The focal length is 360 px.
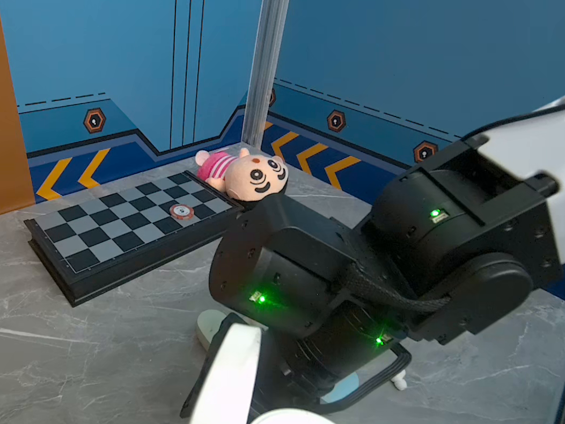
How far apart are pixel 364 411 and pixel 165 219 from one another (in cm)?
35.7

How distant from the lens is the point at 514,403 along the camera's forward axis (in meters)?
0.48

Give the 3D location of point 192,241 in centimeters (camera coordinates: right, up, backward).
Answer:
(-14.4, -4.3, -55.2)

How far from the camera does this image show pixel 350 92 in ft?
2.81

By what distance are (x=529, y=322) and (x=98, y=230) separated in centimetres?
63.4

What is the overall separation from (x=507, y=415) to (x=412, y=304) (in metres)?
0.35

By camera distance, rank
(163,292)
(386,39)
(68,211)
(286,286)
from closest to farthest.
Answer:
1. (286,286)
2. (163,292)
3. (68,211)
4. (386,39)

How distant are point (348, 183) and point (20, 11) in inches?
28.31

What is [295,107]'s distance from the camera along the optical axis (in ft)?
3.09

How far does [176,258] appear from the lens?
53.2 cm

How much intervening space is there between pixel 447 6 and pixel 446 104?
150 mm

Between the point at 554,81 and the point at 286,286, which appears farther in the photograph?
the point at 554,81

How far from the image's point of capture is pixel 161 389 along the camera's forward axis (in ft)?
1.17

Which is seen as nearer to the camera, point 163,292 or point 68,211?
point 163,292

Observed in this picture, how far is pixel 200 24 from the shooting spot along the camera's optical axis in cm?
75.2

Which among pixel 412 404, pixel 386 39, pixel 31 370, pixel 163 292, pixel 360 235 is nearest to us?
pixel 360 235

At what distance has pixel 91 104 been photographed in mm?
613

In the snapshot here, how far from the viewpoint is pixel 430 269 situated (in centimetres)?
21.0

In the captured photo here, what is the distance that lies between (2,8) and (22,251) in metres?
0.33

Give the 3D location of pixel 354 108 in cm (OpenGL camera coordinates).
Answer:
(14.2, 20.6, -86.3)

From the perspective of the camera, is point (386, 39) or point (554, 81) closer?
point (554, 81)

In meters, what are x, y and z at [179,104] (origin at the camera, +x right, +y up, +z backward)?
(-0.233, 0.223, -0.789)

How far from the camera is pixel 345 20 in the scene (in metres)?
0.83
